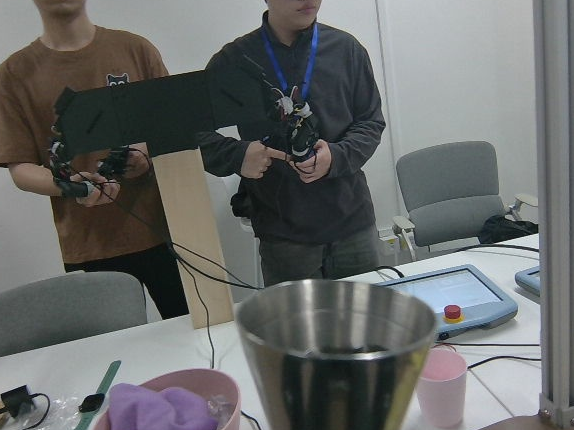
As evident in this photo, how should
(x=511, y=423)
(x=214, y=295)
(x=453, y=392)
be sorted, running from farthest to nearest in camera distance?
(x=214, y=295), (x=453, y=392), (x=511, y=423)

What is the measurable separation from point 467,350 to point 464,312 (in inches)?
3.37

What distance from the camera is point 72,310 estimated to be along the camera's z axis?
3.740 feet

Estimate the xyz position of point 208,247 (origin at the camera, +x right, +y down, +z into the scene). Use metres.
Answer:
(-0.171, 0.071, 1.013)

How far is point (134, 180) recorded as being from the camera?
4.417ft

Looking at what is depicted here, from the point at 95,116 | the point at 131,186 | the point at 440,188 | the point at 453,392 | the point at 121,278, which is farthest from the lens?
the point at 440,188

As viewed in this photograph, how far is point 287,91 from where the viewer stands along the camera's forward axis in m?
1.29

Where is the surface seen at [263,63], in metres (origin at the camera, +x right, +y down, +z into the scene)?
(-0.065, -0.420, 1.295)

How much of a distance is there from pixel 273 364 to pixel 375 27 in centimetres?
232.8

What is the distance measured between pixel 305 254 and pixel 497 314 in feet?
2.19

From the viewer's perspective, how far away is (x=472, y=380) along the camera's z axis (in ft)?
2.34

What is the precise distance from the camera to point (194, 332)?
3.403 feet

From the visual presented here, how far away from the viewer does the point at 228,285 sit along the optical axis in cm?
104.1

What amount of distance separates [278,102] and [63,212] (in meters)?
0.75

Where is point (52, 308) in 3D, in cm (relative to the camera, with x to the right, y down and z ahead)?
(-57.3, 22.9, 113.7)

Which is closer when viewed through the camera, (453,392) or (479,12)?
(453,392)

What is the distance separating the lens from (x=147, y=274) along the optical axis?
1421mm

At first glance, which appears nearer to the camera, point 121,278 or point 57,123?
point 57,123

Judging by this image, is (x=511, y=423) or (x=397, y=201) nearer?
(x=511, y=423)

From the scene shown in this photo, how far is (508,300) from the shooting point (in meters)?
0.86

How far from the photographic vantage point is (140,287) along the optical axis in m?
1.13

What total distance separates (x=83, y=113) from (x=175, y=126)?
0.18 m

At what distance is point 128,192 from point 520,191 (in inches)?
85.06
